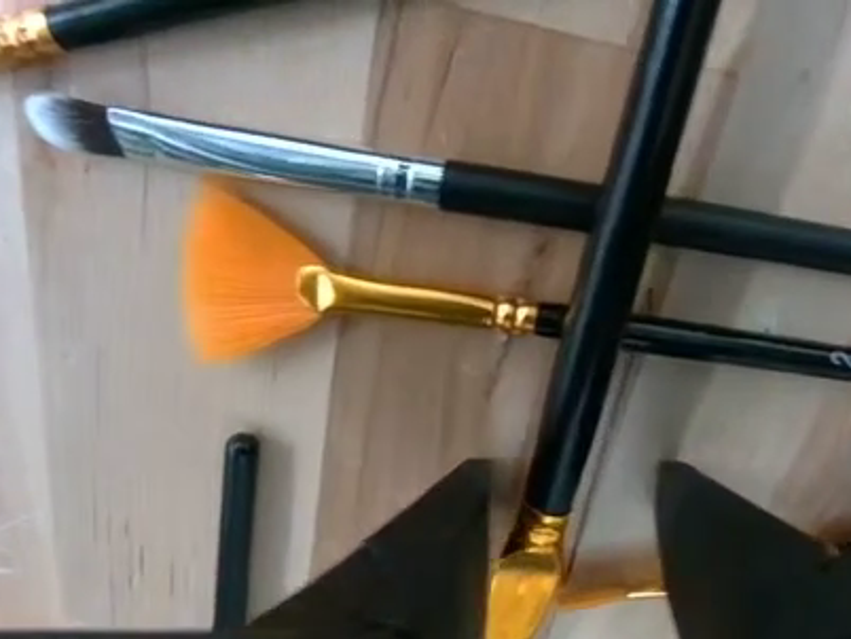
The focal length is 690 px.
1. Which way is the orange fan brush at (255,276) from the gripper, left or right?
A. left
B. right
A.
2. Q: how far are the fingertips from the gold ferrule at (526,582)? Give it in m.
0.014 meters
